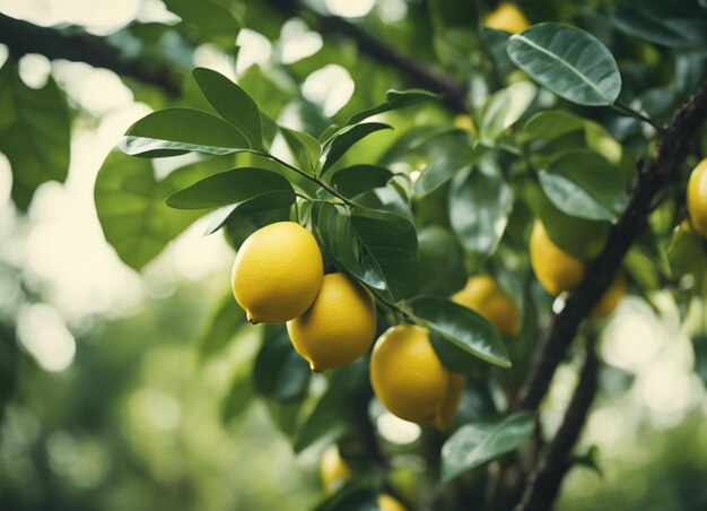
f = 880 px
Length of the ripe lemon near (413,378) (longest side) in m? 0.08 m
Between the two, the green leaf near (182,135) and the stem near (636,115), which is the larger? The green leaf
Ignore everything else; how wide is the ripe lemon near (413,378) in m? 0.05 m
